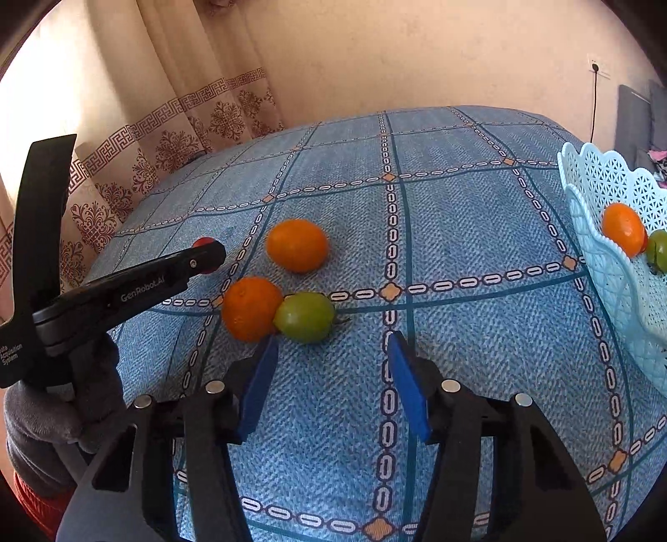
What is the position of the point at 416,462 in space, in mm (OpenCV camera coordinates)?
(37, 82, 85)

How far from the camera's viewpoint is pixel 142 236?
0.303 metres

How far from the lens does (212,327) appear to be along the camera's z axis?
0.163m

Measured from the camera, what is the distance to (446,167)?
0.216 meters

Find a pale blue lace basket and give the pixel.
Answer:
(600,233)

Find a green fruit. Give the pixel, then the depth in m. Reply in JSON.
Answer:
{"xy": [305, 316], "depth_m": 0.129}

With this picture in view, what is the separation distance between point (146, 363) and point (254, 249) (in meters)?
0.135

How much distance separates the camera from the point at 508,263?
133mm

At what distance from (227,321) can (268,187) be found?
0.616 ft

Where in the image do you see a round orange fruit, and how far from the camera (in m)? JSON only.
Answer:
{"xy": [251, 308], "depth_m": 0.134}

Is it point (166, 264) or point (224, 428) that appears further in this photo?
point (166, 264)

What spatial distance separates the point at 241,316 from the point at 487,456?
5.64 inches

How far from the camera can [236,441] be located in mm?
62

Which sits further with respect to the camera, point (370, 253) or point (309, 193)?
point (309, 193)

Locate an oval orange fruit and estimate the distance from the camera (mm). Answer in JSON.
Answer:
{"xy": [297, 245], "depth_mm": 160}

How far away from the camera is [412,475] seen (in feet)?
0.267

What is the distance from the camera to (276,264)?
7.49 inches

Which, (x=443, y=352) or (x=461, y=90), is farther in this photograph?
(x=461, y=90)

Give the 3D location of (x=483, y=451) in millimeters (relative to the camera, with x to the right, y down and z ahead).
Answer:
(67, 78, 78)

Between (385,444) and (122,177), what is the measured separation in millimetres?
650

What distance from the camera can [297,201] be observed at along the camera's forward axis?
240mm
